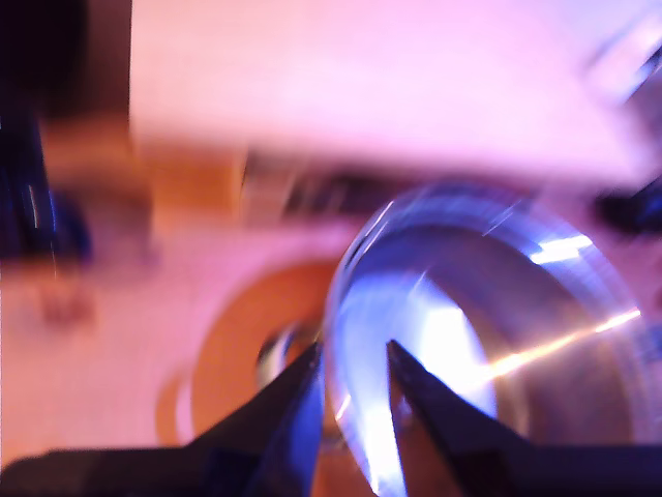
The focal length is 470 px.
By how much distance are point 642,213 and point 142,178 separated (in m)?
0.57

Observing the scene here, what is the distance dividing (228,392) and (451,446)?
28.4cm

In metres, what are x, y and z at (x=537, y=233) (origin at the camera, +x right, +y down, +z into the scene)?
(0.152, -0.019, 0.368)

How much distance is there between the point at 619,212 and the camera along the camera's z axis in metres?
0.60

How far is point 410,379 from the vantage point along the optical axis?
0.347 ft

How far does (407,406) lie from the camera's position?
10.3 centimetres

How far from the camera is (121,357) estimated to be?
32.2 cm

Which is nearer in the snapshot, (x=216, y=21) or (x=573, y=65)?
(x=216, y=21)

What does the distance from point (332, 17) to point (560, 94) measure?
9.07 inches

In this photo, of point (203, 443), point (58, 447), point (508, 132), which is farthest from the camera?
point (508, 132)

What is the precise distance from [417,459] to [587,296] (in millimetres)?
320

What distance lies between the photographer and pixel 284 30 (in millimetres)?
352

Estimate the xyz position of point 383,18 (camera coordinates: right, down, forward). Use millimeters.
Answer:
(35, -207, 405)

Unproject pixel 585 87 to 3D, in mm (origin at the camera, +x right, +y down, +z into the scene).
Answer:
(246, -173, 477)

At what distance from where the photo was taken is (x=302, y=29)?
35.6cm

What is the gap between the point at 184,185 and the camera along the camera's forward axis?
1.315 ft

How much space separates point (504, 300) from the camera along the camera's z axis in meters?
0.41

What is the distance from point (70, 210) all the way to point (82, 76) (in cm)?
14.6

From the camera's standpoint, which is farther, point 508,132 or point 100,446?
point 508,132

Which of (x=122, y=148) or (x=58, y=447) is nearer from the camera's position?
(x=58, y=447)

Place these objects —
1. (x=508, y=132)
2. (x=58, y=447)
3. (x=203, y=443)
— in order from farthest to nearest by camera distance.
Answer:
(x=508, y=132)
(x=58, y=447)
(x=203, y=443)

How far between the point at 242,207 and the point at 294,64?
0.427 ft

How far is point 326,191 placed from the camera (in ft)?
1.38
